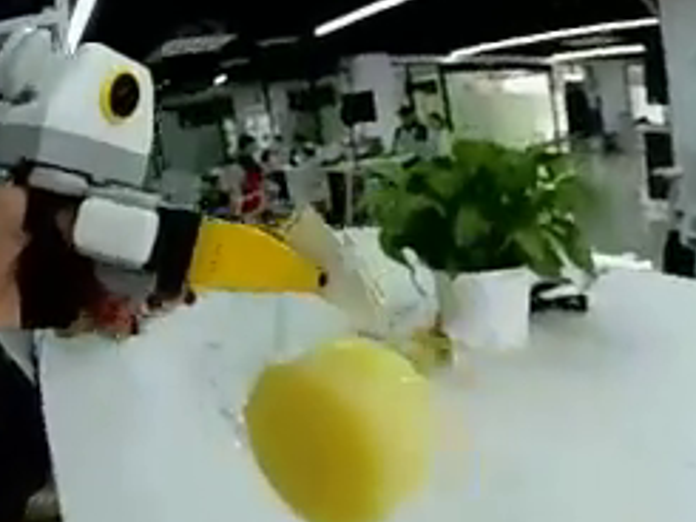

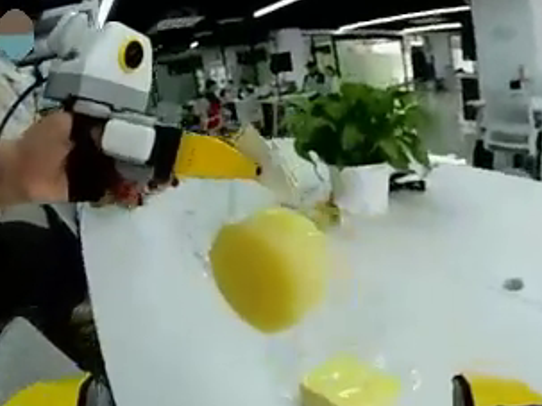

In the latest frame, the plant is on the right.
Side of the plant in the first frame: right.
